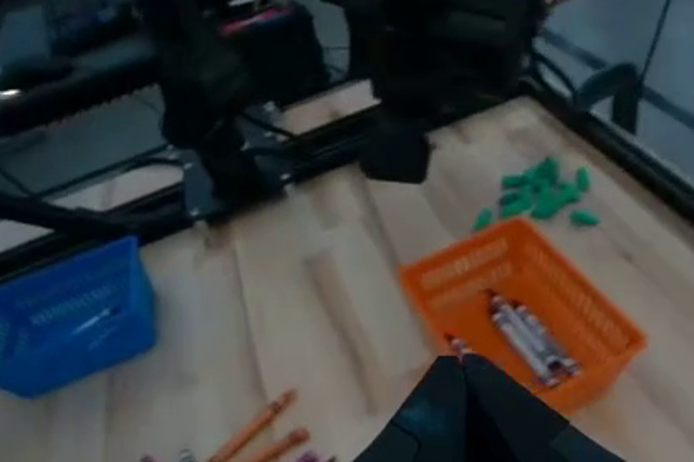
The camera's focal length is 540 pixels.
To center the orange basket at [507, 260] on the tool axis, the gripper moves 7.6 centimeters to the right and 8.3 centimeters down.
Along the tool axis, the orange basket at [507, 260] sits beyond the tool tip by 33.3 centimeters.
